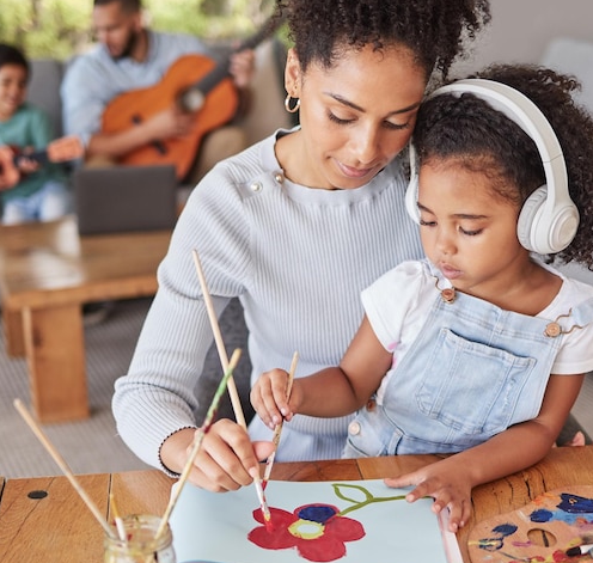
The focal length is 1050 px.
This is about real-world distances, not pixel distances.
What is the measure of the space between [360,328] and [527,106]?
36 cm

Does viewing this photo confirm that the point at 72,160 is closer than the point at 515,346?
No

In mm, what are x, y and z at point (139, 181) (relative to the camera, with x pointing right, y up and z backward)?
(-471, 301, -3129)

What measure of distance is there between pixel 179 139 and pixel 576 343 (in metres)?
2.88

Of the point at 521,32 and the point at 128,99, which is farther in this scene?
the point at 521,32

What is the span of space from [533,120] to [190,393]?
1.72 ft

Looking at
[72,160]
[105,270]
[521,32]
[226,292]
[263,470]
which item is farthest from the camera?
[521,32]

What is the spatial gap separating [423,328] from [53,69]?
3.25 meters

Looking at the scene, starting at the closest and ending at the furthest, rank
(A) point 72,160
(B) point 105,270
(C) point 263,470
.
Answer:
(C) point 263,470
(B) point 105,270
(A) point 72,160

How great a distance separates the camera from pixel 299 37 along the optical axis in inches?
48.9

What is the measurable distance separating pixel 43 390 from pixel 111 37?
1.76 metres

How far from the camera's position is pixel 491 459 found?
1160mm

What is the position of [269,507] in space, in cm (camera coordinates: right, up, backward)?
(-3, -23, -108)

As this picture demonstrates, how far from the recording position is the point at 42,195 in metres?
3.76

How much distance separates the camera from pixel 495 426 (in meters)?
1.25

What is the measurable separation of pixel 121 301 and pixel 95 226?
2.56 feet

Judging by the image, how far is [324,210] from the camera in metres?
1.40

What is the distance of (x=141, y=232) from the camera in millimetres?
3155

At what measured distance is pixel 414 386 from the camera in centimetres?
128

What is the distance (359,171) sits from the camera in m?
1.25

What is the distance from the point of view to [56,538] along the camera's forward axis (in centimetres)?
103

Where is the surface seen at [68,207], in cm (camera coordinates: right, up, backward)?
(-82, 27, -378)

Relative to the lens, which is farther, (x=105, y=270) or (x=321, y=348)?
(x=105, y=270)
